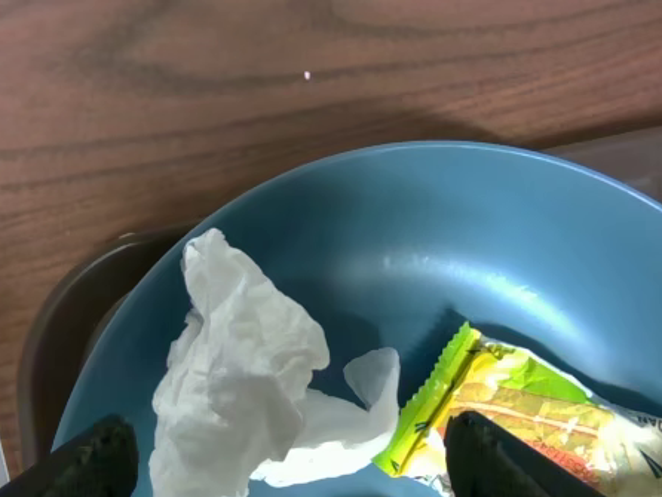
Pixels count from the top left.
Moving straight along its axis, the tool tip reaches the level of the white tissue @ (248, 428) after 0.9 centimetres.
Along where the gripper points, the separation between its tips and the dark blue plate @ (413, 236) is 7.8 centimetres.
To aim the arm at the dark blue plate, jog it 4.3 centimetres to the right and 1.1 centimetres up.
